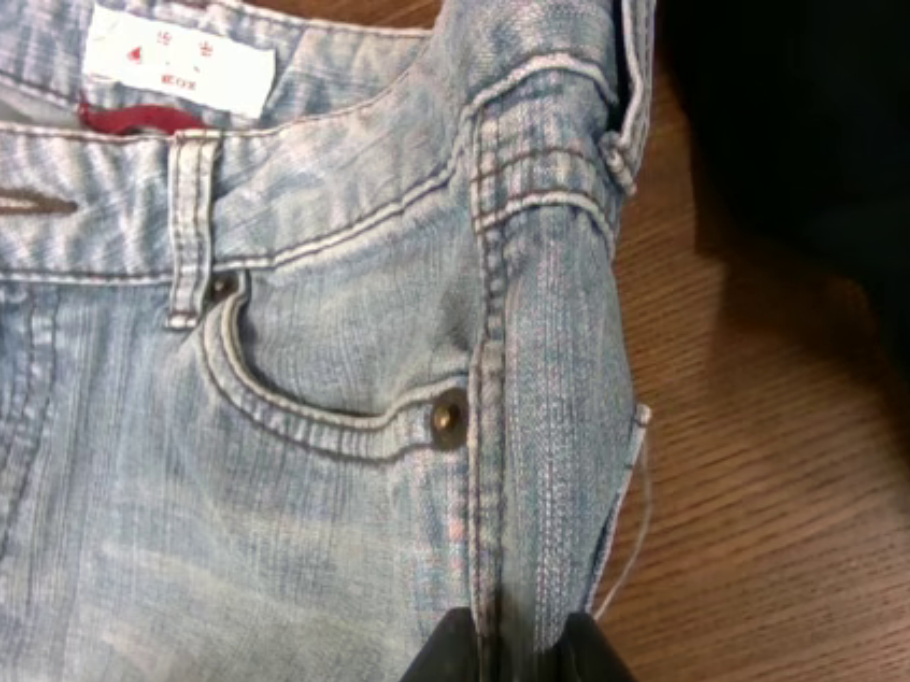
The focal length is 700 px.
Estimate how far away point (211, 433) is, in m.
0.19
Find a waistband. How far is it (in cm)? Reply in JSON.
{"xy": [250, 194], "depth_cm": 18.5}
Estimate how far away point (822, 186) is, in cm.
15.3
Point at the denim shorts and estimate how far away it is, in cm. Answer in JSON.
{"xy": [246, 420], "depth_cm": 18.6}
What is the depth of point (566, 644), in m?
0.08
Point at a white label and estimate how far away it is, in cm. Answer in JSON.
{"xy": [175, 61], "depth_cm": 18.8}
